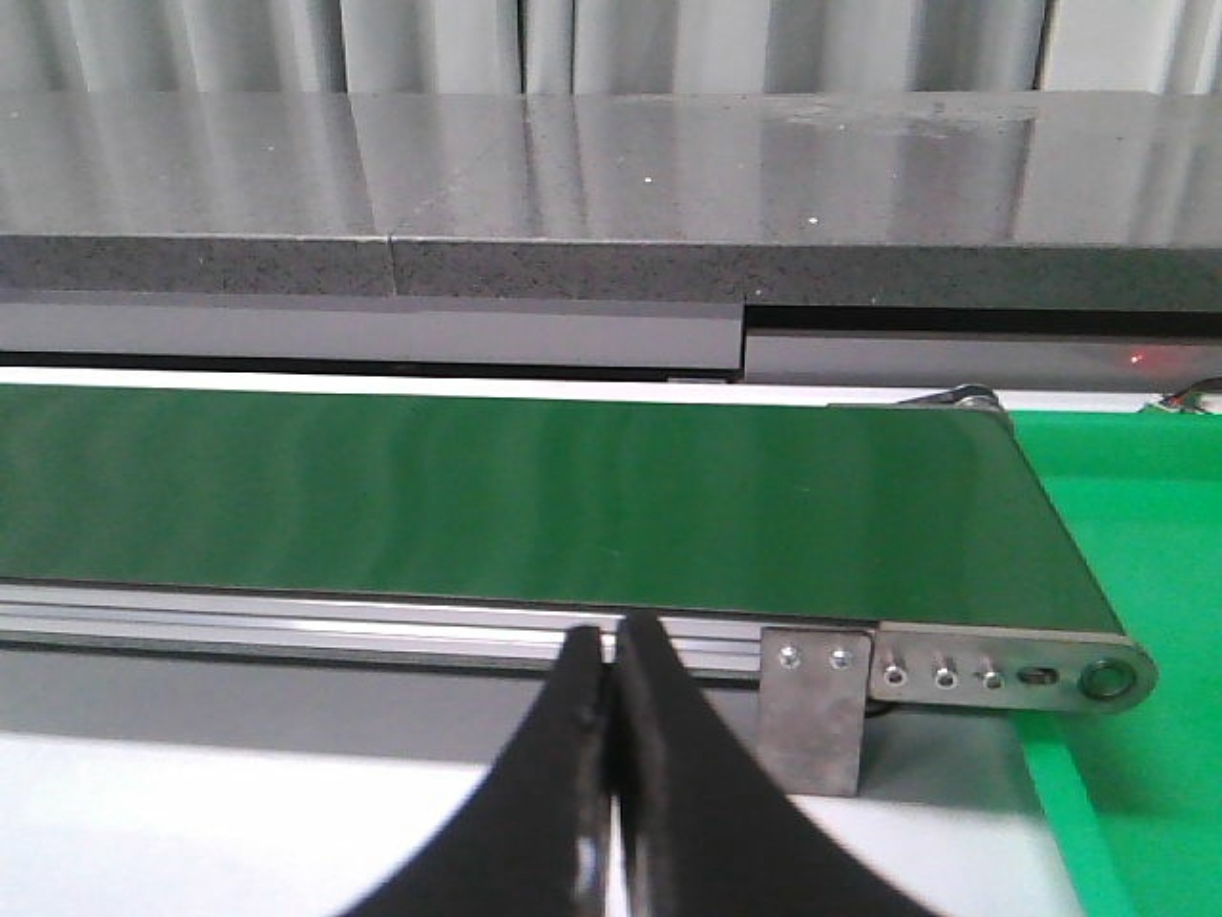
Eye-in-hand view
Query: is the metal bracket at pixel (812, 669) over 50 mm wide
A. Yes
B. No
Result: B
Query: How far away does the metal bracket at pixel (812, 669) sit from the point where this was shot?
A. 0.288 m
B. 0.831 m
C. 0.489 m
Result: A
